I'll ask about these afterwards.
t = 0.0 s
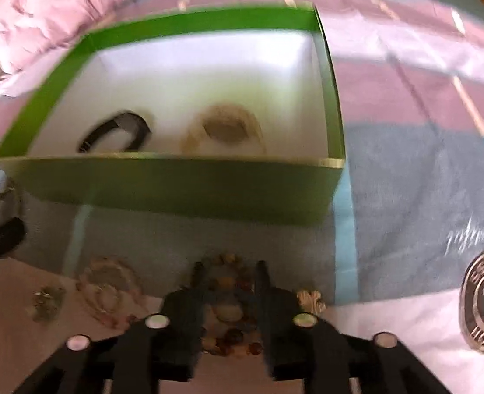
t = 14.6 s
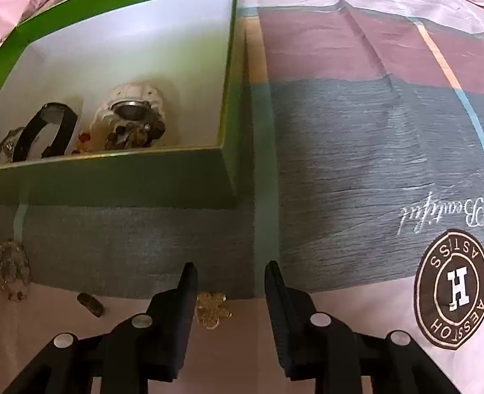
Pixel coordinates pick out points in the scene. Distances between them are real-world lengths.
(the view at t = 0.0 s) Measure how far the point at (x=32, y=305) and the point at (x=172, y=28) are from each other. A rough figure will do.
around 31 centimeters
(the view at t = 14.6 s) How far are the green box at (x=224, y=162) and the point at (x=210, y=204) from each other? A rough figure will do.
around 6 centimeters
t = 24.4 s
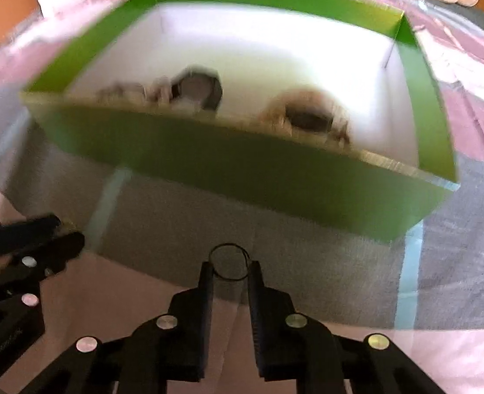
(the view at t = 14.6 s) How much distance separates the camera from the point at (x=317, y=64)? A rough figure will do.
around 20 centimeters
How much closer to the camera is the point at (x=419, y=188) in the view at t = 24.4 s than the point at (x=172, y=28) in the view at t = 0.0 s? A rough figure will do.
15 centimeters
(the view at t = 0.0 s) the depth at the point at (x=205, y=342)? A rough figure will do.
around 15 centimeters
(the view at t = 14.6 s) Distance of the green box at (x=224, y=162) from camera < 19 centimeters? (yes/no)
yes
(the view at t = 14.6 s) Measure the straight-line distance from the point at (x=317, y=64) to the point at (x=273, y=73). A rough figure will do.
around 4 centimeters
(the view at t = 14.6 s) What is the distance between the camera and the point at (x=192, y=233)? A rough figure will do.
around 16 centimeters
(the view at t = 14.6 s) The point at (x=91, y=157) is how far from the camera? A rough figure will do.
around 10 centimeters
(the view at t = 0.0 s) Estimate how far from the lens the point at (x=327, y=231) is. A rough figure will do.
around 18 centimeters
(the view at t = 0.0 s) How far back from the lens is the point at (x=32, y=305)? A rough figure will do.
around 16 centimeters
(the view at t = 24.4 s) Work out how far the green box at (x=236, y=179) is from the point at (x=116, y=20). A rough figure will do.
around 21 centimeters
